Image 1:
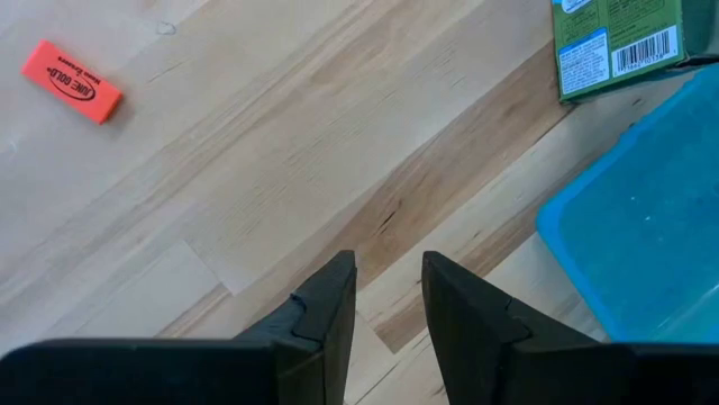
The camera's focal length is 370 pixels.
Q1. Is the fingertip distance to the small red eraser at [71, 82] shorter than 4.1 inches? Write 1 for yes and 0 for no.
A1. 0

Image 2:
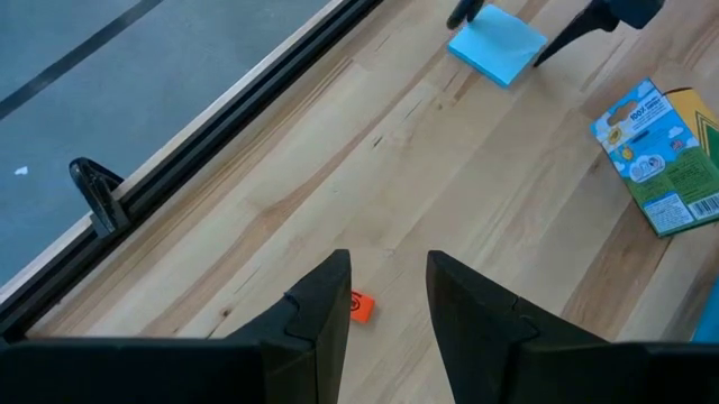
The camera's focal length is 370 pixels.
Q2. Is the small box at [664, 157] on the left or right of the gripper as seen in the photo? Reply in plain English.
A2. To grasp the small box at [664, 157], the jaws have to slide right.

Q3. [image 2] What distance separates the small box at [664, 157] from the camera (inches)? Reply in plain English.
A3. In camera coordinates, the small box at [664, 157] has a depth of 11.5 inches.

